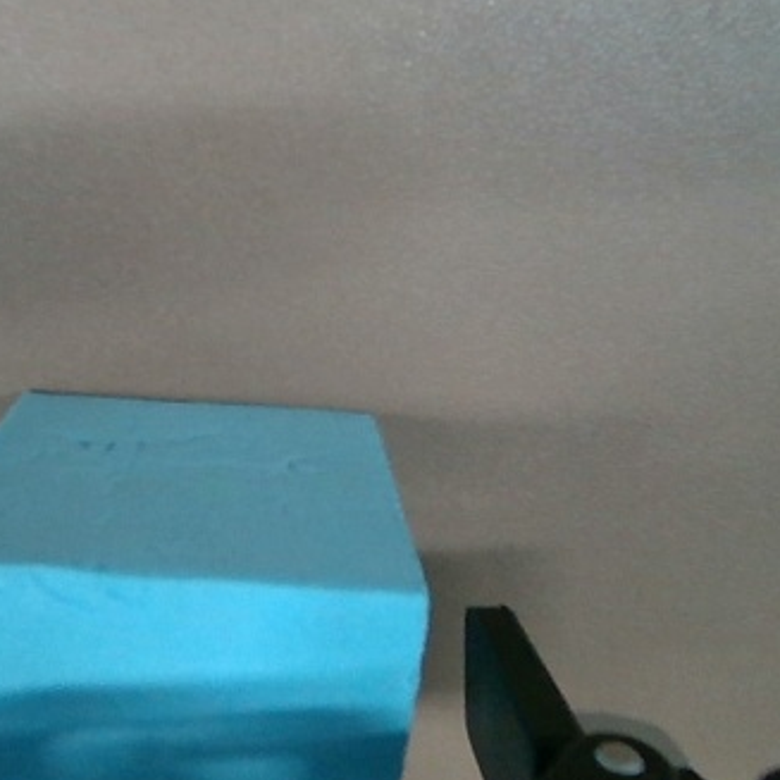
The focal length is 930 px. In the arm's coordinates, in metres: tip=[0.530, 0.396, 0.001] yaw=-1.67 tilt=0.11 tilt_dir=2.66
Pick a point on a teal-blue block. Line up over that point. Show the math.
Teal-blue block: at (163, 597)
Where the gripper would land: (197, 610)
Error right in the picture ≈ 0.002 m
Error up in the picture ≈ 0.036 m
Picture right, in the arm's axes = (cos(yaw), sin(yaw)) = (cos(-1.67), sin(-1.67)) = (-0.099, -0.995)
Picture up, in the arm's axes = (-sin(yaw), cos(yaw)) = (0.995, -0.099)
Move = error right × picture right + error up × picture up = 0.002 × (-0.099, -0.995) + 0.036 × (0.995, -0.099) = (0.036, -0.006) m
Goal = tip + move = (0.530, 0.396) + (0.036, -0.006) = (0.566, 0.390) m
Length of the move = √(0.036² + (-0.006)²) = 0.036 m
Lined up before moving (within 0.02 m)? 0.036 ≥ 0.02, so no
